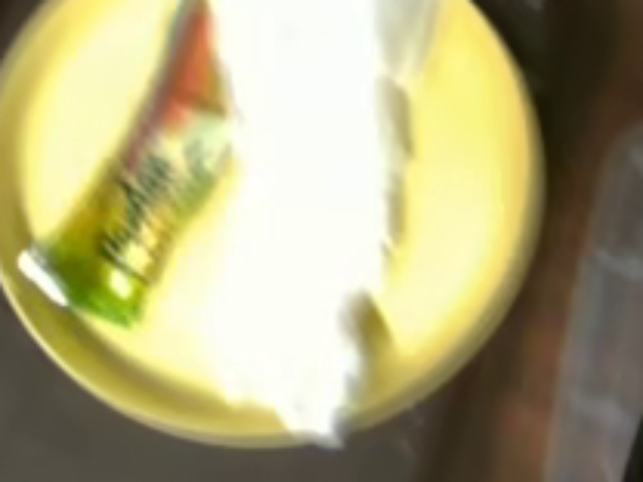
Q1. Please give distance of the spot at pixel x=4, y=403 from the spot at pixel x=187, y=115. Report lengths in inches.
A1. 4.6 in or so.

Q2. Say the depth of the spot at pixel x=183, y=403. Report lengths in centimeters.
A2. Looks like 32.9 cm.

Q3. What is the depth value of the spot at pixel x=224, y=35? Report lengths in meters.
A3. It's roughly 0.343 m from the lens.

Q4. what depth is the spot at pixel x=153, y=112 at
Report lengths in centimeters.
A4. It's about 34.9 cm away.

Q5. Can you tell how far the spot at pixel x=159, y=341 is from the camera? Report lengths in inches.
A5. I'd estimate 13.4 in.

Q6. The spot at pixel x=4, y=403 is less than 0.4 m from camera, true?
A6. yes

